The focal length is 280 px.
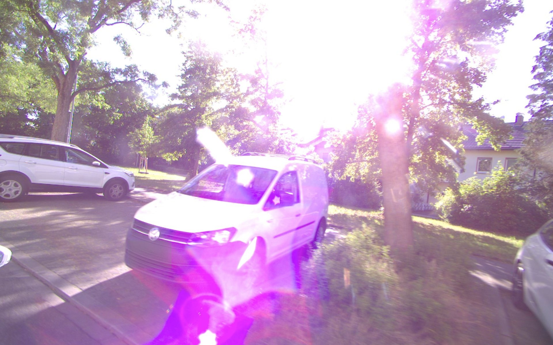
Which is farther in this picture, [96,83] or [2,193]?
[96,83]

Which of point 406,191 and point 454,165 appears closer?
point 406,191

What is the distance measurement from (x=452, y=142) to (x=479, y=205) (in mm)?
3614

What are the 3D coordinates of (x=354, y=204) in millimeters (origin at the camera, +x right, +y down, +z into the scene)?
(5850, 1799, 21698)

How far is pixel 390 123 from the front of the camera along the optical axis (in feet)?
13.7

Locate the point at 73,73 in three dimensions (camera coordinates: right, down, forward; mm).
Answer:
(-7765, -3917, 10805)

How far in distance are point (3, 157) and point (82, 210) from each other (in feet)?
7.27

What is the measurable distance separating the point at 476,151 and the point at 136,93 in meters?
28.4

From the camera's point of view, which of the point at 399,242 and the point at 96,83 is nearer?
the point at 399,242

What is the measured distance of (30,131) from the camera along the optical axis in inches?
1972

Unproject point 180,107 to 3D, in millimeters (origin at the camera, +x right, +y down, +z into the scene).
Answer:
(-8802, -6370, 25703)

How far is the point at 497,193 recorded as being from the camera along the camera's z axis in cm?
1500

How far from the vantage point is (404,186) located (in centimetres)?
422

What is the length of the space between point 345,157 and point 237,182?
10866 mm

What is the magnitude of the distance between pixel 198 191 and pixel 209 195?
402mm

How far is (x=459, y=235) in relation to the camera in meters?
11.0

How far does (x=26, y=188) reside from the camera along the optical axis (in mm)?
7626

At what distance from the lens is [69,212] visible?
7137mm

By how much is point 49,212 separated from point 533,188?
19.5 m

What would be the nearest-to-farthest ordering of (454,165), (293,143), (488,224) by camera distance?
(454,165)
(488,224)
(293,143)

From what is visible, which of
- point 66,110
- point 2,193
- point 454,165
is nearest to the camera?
point 2,193

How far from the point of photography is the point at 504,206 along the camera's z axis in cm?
1441

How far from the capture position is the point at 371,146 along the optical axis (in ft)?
48.1
